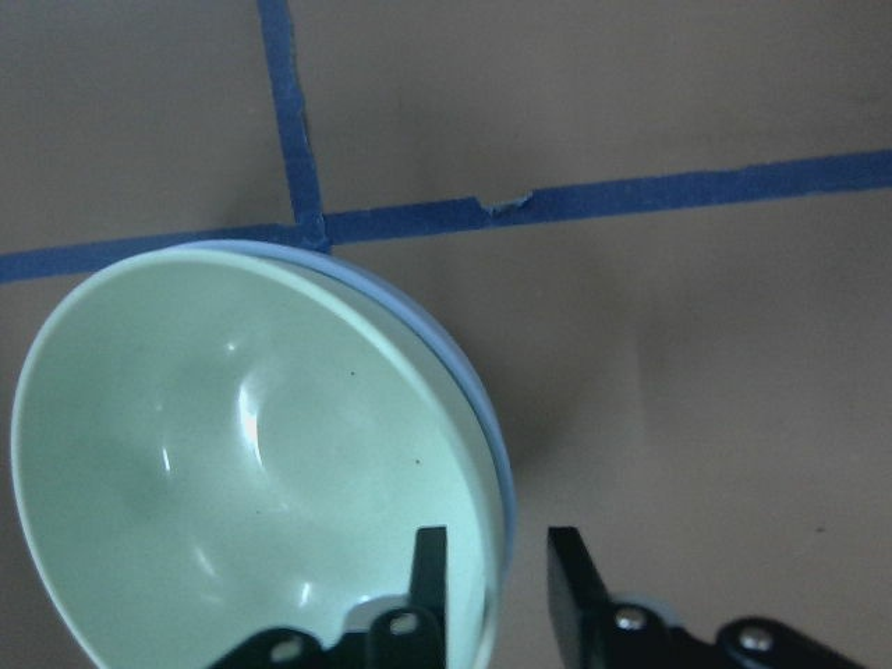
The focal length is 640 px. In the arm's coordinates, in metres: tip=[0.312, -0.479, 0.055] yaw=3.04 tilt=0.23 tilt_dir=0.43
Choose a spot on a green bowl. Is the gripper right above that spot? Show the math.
Green bowl: pixel (240, 438)
Going straight down, the gripper lands at: (498, 572)
Error right in the image ≈ -0.087 m
Error up in the image ≈ 0.017 m
Image right, in the arm's axes = (cos(yaw), sin(yaw)) = (cos(3.04), sin(3.04)) = (-0.995, 0.101)
Image up, in the arm's axes = (-sin(yaw), cos(yaw)) = (-0.101, -0.995)
Move = error right × image right + error up × image up = -0.087 × (-0.995, 0.101) + 0.017 × (-0.101, -0.995) = (0.085, -0.026) m
Goal = tip + move = (0.312, -0.479) + (0.085, -0.026) = (0.397, -0.505) m
Distance to move = √(0.085² + (-0.026)²) = 0.089 m
Lined up (within 0.02 m)? 0.089 ≥ 0.02, so no
